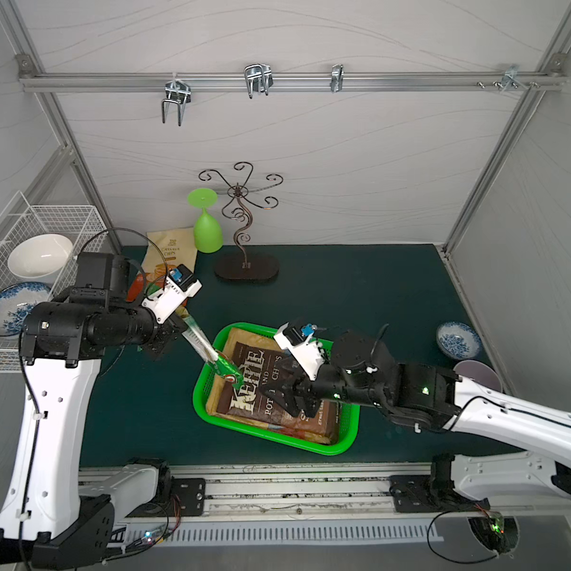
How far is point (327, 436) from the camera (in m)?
0.78
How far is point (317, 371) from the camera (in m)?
0.55
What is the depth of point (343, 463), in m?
0.81
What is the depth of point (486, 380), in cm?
89.4
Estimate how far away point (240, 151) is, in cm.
98.0
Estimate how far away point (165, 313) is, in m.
0.54
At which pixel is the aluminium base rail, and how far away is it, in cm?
(350, 505), 74.2 cm
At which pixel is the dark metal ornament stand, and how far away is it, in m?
(244, 266), 1.167 m
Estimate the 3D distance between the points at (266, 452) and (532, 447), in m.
0.48
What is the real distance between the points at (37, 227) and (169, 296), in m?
0.47
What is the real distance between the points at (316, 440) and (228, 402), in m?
0.21
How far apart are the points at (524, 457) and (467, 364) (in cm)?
38.0
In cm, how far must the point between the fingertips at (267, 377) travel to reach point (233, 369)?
6.3
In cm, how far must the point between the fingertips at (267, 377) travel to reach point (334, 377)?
14.0
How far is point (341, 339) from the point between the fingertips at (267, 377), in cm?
19.3
